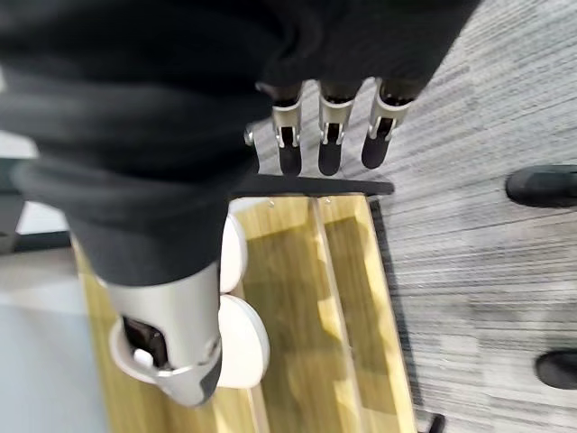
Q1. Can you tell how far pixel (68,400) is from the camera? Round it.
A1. Roughly 36 cm.

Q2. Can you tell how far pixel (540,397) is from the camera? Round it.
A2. Roughly 50 cm.

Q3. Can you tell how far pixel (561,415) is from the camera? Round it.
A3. Roughly 48 cm.

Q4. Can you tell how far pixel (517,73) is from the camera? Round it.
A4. Roughly 48 cm.

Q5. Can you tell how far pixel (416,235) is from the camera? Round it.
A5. Roughly 62 cm.

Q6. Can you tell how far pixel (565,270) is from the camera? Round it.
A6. Roughly 47 cm.

